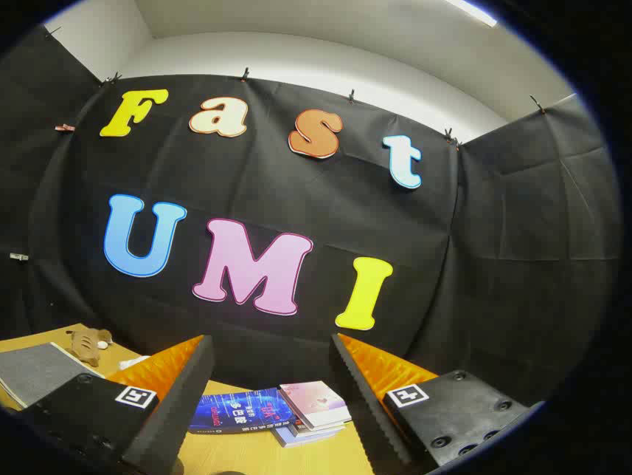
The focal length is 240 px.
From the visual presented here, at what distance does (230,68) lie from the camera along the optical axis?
873 millimetres

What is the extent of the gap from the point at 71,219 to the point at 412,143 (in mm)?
1600

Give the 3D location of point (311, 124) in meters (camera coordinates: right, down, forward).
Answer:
(-0.001, -0.525, 0.888)

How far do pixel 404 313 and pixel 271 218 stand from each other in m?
0.678

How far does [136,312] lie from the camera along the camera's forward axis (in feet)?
2.185

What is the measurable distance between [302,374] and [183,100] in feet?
4.549

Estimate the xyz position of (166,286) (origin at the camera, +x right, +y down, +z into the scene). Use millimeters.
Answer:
(-510, 196, 704)

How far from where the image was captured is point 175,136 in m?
0.770

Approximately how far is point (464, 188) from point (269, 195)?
92.0cm

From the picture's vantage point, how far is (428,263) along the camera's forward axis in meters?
0.942

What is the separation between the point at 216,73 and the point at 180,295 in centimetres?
117.8

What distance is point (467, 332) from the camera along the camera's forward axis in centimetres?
81.1

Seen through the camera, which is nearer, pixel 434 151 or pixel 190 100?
pixel 190 100

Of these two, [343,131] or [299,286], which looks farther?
[343,131]

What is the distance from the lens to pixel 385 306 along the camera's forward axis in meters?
0.880

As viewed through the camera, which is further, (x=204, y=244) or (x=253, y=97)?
(x=253, y=97)

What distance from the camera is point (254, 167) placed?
0.817 metres

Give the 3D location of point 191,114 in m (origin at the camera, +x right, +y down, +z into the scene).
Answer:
(-0.498, -0.601, 0.795)

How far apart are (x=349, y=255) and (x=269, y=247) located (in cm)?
28.8

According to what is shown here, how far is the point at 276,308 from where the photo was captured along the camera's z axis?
77.5 centimetres

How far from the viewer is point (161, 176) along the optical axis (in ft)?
2.441
